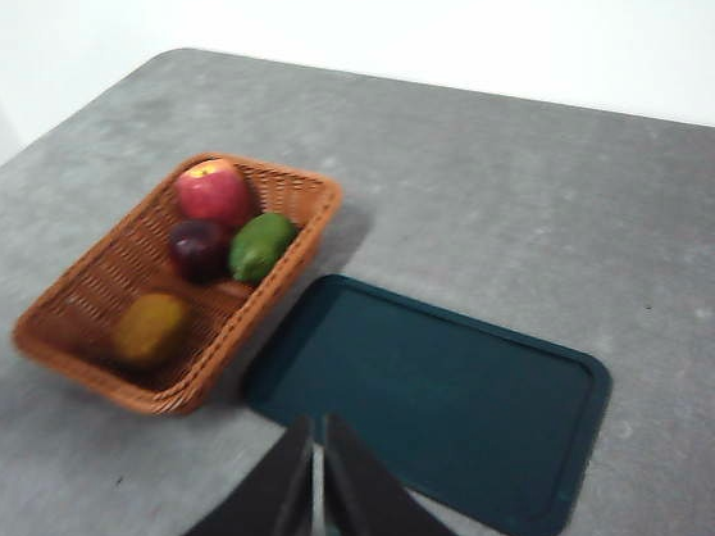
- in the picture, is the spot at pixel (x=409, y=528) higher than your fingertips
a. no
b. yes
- a
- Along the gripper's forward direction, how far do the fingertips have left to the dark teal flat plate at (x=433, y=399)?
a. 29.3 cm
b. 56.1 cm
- a
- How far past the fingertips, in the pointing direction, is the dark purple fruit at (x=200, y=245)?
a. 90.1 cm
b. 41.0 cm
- b
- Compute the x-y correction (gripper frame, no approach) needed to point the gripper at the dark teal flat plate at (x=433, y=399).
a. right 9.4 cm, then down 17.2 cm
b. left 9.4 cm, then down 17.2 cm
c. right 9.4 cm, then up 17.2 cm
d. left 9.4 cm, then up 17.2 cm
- a
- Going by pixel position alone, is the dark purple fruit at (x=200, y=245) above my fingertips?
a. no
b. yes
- b
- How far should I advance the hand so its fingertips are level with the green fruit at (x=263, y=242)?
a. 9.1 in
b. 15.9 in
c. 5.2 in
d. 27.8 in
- b
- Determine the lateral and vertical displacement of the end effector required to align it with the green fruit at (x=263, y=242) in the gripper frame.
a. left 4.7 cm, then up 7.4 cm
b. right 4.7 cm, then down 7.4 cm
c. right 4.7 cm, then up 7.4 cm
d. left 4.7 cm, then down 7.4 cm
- d
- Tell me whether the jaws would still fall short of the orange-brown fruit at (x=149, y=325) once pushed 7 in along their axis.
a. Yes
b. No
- a
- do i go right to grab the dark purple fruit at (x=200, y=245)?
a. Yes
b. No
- b
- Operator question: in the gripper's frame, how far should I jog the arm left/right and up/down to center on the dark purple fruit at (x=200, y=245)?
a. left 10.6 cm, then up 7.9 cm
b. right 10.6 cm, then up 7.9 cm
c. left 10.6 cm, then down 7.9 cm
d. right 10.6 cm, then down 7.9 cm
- c
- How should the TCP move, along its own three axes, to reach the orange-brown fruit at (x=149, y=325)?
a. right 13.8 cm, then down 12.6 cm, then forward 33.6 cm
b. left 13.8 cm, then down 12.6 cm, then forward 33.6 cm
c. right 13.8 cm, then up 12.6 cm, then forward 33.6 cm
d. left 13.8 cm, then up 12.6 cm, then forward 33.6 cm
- b
